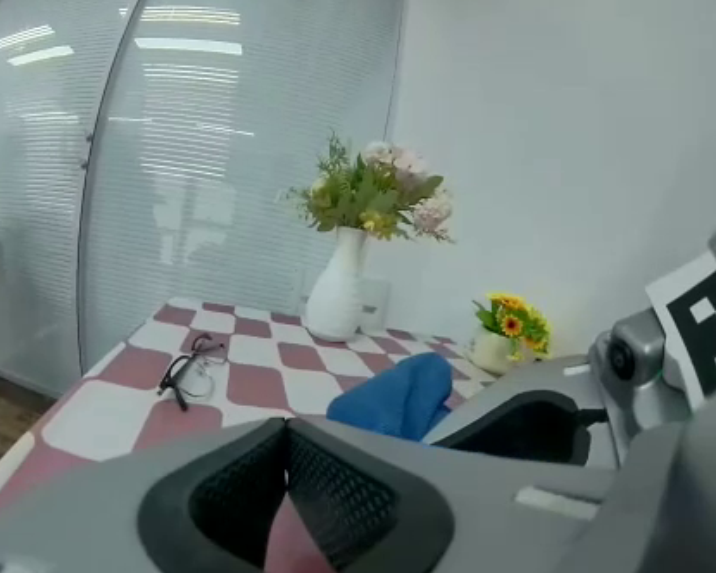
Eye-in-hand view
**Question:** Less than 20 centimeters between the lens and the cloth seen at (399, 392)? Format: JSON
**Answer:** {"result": true}

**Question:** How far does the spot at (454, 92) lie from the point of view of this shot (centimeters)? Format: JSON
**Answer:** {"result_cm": 94.2}

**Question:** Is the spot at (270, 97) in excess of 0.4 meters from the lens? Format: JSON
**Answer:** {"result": true}

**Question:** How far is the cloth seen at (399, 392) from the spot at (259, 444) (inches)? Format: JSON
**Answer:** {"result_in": 4.4}

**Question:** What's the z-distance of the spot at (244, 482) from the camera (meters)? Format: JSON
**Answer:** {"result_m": 0.062}

